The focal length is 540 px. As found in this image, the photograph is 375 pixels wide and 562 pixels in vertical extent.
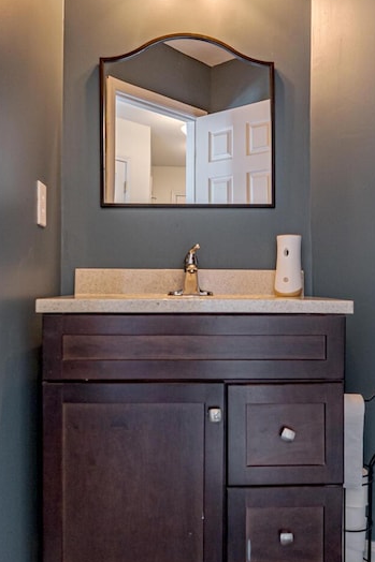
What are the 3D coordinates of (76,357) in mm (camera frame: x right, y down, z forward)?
(-264, 185, 1301)

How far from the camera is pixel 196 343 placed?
1302 millimetres

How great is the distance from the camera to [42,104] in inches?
62.6

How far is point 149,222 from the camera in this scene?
1.89 meters

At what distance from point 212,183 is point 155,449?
0.96m

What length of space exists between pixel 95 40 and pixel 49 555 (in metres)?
1.60

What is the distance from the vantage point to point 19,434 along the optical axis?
4.36ft

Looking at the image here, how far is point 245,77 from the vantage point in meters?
1.89

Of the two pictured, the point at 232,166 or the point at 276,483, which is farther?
the point at 232,166

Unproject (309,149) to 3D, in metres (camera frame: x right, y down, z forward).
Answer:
(0.43, -0.46, 1.88)

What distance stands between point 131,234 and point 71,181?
0.27m

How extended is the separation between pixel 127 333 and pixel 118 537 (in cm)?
49

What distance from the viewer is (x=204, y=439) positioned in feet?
4.26

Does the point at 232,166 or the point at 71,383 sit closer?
the point at 71,383

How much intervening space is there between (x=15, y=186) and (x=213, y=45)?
965mm

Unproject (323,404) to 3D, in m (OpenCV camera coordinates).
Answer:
(0.34, 0.31, 1.30)

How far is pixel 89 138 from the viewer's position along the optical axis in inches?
74.5

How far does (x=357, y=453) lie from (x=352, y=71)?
4.08 feet

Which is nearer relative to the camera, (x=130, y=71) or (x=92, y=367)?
(x=92, y=367)

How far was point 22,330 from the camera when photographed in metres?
1.37

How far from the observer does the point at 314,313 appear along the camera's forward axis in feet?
4.30
